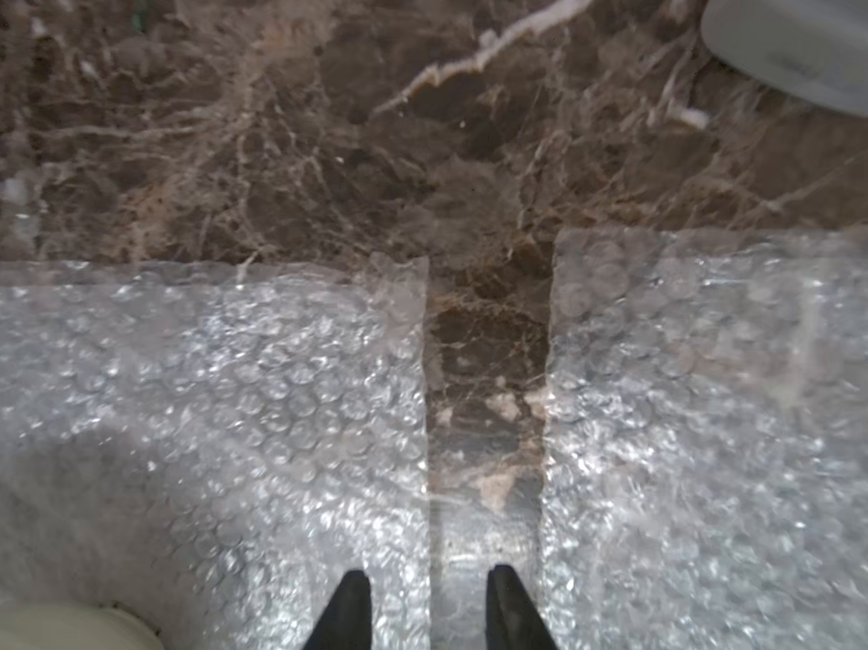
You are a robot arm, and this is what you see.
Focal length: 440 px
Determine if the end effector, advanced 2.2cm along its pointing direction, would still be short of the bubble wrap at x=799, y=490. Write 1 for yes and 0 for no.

1

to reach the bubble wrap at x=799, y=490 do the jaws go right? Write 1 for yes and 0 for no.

1

